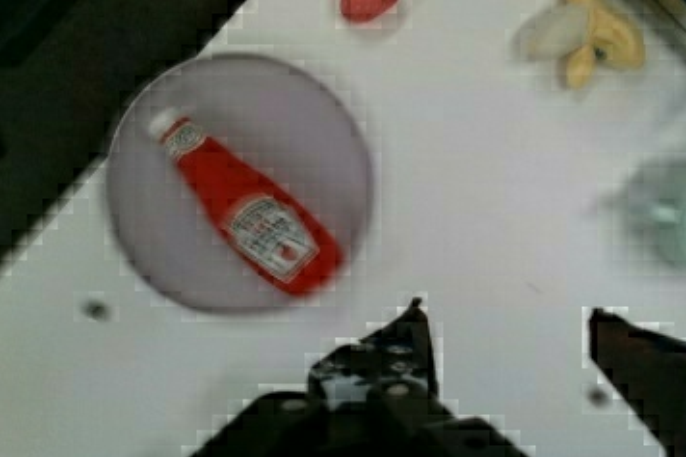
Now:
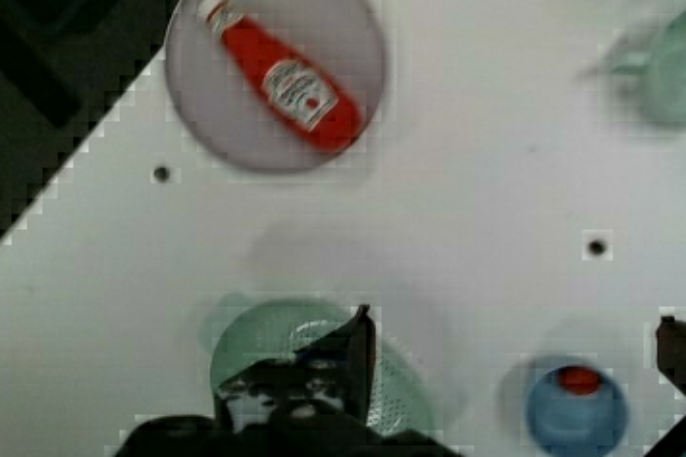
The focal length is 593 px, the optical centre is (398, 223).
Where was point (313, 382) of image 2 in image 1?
on the gripper
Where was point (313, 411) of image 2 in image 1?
on the gripper
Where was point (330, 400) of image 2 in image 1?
on the gripper
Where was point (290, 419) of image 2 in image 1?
on the gripper
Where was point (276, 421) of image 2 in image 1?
on the gripper
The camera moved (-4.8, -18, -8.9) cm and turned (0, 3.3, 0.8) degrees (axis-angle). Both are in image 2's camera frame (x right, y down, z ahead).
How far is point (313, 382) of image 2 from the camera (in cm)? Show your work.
In image 1: it moves with the camera, so can't triangulate
Depth by eye ≈ 11.3 cm
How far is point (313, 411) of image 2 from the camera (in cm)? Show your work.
In image 1: it moves with the camera, so can't triangulate
Depth by eye ≈ 10.1 cm
